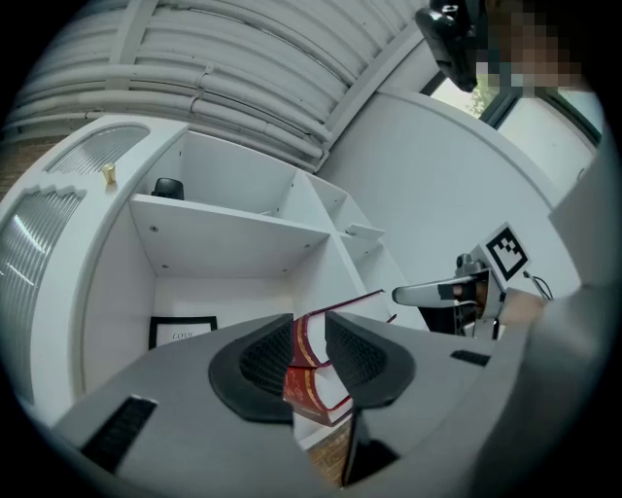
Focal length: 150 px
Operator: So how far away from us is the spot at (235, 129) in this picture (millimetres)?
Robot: 786
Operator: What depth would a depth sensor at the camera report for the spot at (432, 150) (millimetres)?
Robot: 607
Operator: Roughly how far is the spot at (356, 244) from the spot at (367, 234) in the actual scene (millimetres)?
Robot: 48
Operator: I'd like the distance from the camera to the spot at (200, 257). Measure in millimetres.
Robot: 270
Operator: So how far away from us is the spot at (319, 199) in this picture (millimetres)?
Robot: 441
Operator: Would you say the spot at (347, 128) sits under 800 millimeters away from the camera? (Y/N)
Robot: N
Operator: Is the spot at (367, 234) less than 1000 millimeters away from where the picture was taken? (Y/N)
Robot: Y
